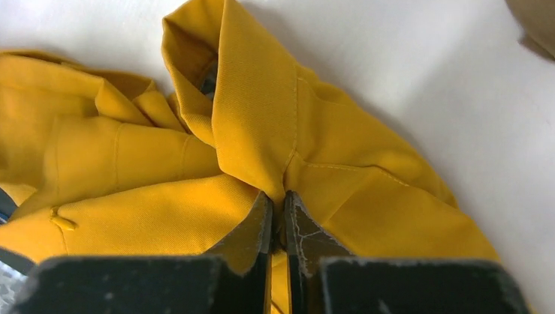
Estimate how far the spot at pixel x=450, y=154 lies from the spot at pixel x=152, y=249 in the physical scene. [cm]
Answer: 19.1 cm
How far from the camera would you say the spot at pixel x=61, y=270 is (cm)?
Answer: 3.4 cm
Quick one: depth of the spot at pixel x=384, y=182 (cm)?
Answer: 19.6 cm
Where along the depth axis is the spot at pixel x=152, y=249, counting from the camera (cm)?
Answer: 16.6 cm
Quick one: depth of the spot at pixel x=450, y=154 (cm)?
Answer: 21.3 cm
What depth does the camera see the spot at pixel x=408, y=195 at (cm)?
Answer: 19.9 cm
